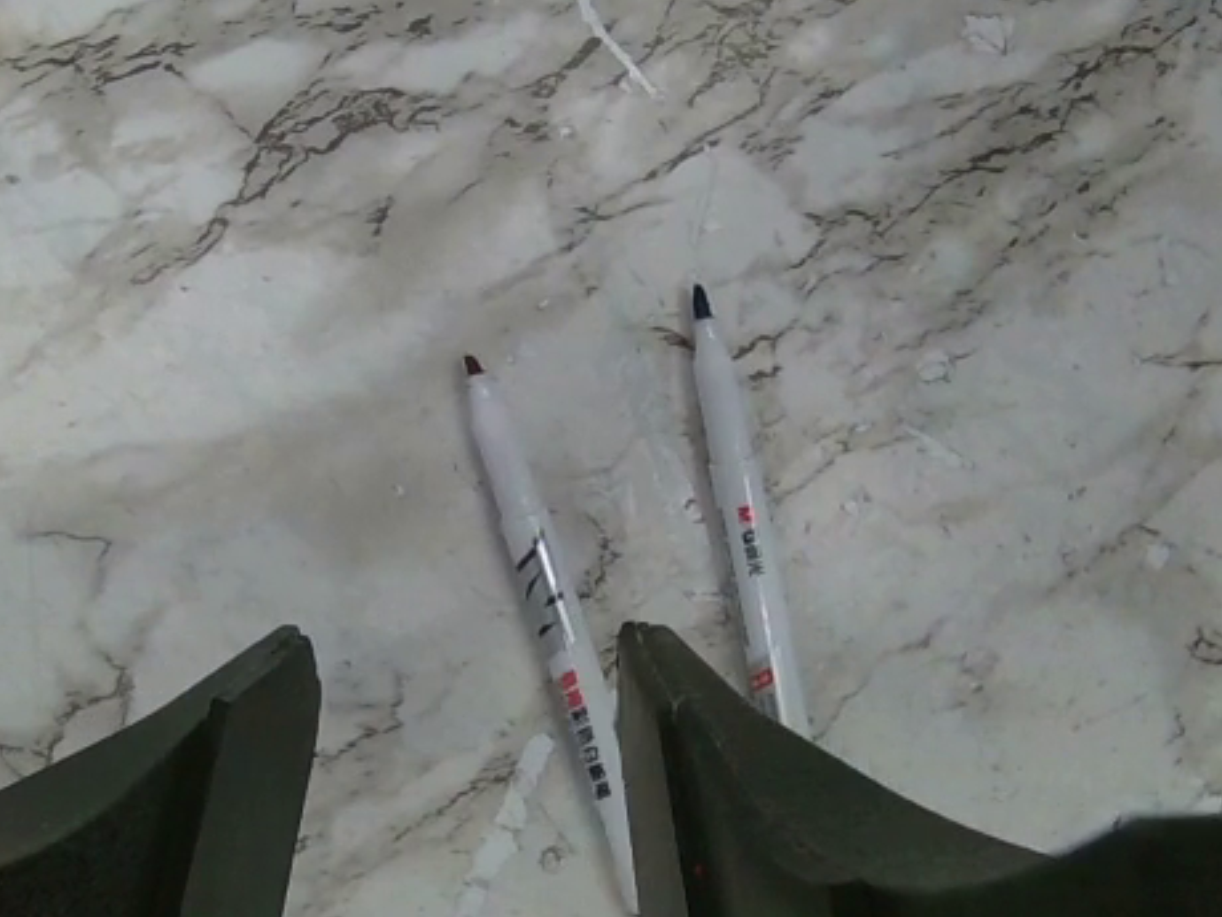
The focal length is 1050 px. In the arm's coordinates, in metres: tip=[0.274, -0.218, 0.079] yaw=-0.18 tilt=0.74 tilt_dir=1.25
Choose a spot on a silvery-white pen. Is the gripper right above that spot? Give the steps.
Silvery-white pen: at (548, 594)
Spot straight below the gripper: (433, 560)
Gap right in the image ~ 0.023 m
Gap up in the image ~ -0.006 m
Image right, in the arm's axes = (cos(yaw), sin(yaw)) = (cos(-0.18), sin(-0.18)) = (0.984, -0.179)
Image up, in the arm's axes = (-sin(yaw), cos(yaw)) = (0.179, 0.984)
Move = gap right * image right + gap up * image up = 0.023 * (0.984, -0.179) + (-0.006) * (0.179, 0.984) = (0.022, -0.010) m
New position = tip + move = (0.274, -0.218) + (0.022, -0.010) = (0.296, -0.228) m
Distance to move = sqrt(0.022**2 + (-0.010)**2) = 0.024 m
Lined up (within 0.02 m)? 0.024 >= 0.02, so no
